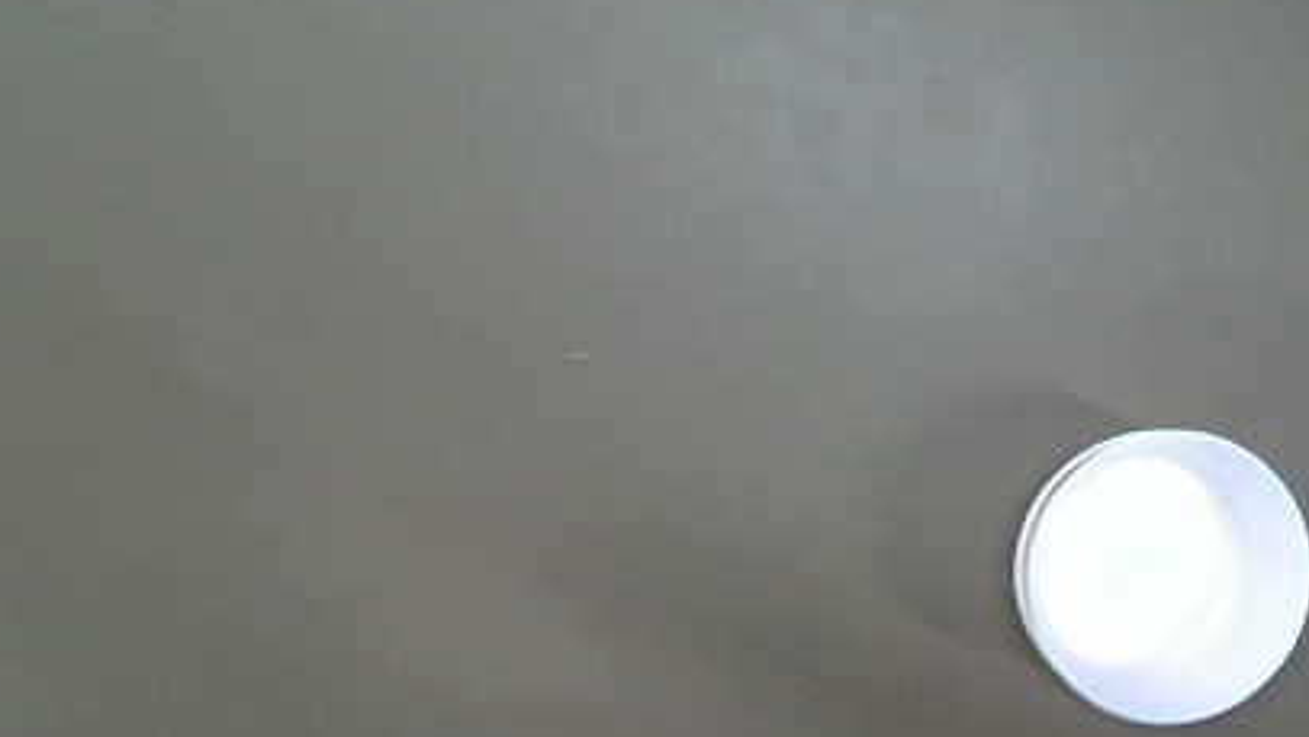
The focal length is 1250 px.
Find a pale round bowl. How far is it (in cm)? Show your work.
Position in the image: (1162, 577)
Opposite edges: (1060, 678), (1269, 468)
Size in pixels = √((1269 - 1060)² + (678 - 468)²) = 296 px
Actual size ≈ 12.7 cm
Distance = focal length · actual size / size in pixels = 1250 · 12.7 / 296 = 53.6 cm
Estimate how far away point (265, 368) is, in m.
0.593
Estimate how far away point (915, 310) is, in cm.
55.7
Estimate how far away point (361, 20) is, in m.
0.565
